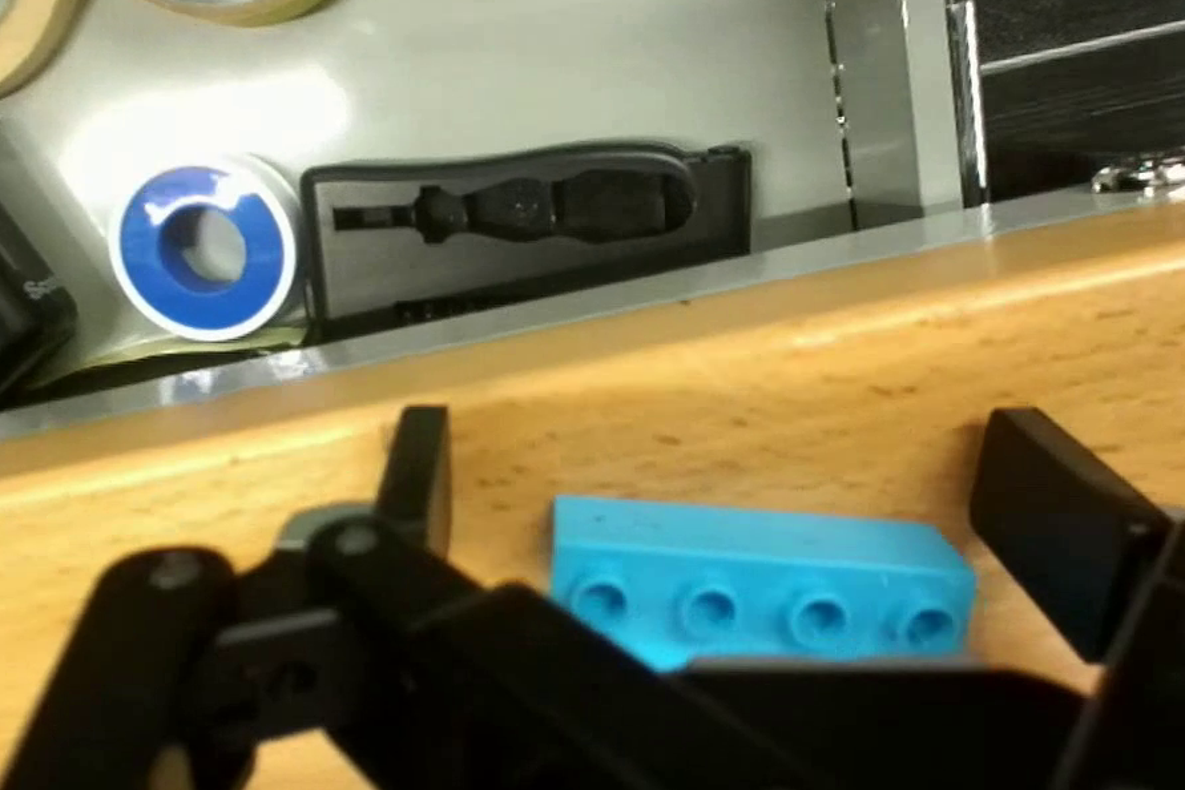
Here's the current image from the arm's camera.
Operator: Any idea how wide the blue-and-white tape roll located at (209, 311) is? No need to be exact. Say it as you would aloud.
Robot: Five centimetres
Operator: Say how far the blue-and-white tape roll located at (209, 311) is from the blue brick located at (700, 580). No need to be exact. Say it as you would aloud.
Robot: Twenty-one centimetres
Operator: distance from camera to the blue-and-white tape roll located at (209, 311)? No need to be exact. Say it as you would aloud.
Robot: Thirty centimetres
